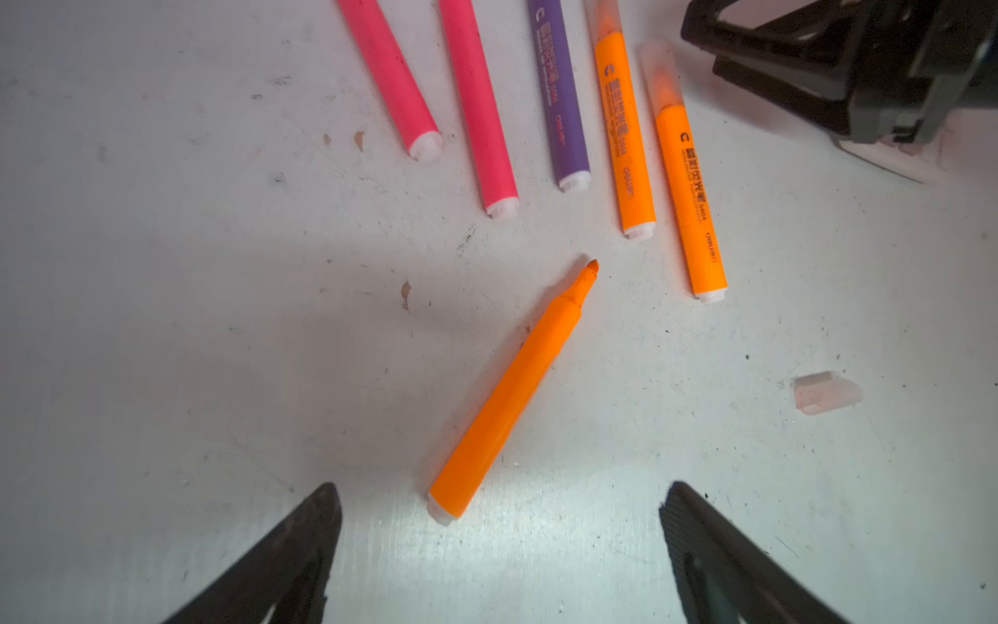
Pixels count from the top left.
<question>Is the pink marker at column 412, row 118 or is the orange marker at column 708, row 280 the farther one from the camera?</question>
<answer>the orange marker</answer>
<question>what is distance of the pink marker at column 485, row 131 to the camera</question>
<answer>about 0.150 meters</answer>
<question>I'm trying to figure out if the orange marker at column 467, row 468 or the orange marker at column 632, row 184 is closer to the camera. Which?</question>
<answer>the orange marker at column 467, row 468</answer>
